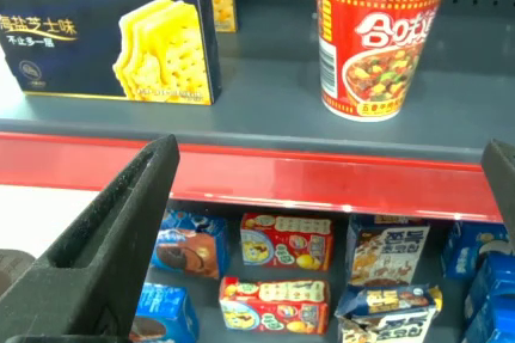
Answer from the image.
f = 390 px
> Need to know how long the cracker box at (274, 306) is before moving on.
14.9 cm
